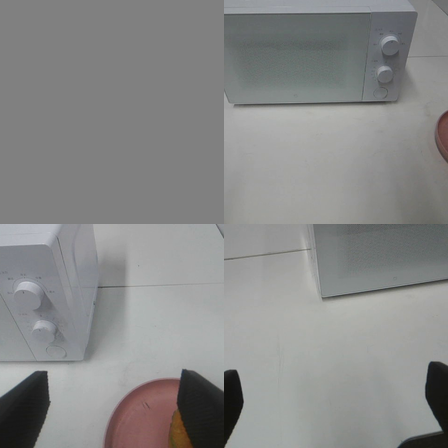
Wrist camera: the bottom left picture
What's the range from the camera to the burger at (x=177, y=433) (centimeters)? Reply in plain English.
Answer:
The range from the camera to the burger at (x=177, y=433) is 29.0cm.
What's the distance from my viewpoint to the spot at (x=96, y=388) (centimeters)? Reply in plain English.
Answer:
The range from the camera to the spot at (x=96, y=388) is 42.7cm.
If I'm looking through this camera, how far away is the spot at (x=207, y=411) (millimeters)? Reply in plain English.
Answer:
Relative to the camera, the spot at (x=207, y=411) sits at a depth of 92mm.
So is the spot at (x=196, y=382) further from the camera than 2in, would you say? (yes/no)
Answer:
Yes.
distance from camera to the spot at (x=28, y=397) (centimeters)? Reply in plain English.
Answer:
The spot at (x=28, y=397) lies at roughly 9.5cm from the camera.
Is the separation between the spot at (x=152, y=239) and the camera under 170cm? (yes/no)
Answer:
Yes.
